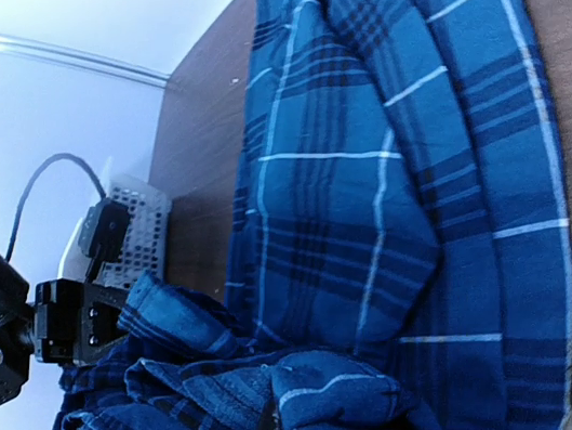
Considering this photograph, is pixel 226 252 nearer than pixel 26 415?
Yes

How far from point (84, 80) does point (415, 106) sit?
0.754 metres

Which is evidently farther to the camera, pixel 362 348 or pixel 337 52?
pixel 337 52

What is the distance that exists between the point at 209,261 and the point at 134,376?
0.268 meters

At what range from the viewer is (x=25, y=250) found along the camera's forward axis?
1.897 ft

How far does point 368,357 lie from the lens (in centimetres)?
18.0

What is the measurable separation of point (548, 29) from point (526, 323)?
0.133 metres

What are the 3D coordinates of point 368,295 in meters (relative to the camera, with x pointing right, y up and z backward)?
(0.043, -0.041, -0.184)

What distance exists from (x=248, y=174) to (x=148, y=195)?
0.243 m

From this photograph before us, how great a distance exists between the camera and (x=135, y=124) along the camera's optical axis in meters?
0.748

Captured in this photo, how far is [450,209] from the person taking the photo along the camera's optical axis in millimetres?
157

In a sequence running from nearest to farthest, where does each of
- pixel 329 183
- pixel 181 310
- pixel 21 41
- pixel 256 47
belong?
pixel 181 310, pixel 329 183, pixel 256 47, pixel 21 41

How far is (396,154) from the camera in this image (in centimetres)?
17.9

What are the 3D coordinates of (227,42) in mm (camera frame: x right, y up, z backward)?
(-78, 231, -453)

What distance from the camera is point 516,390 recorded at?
11.6 centimetres

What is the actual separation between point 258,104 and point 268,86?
0.019m

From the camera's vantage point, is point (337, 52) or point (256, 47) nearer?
point (337, 52)

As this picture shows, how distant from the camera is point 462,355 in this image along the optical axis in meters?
0.141

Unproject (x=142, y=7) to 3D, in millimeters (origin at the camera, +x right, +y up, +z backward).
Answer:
(-246, 359, -530)

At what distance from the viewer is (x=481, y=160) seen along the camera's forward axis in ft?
0.479

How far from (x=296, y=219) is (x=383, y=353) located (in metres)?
0.101

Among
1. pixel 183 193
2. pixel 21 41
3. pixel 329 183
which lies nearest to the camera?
pixel 329 183

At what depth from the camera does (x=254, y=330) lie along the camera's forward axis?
273mm
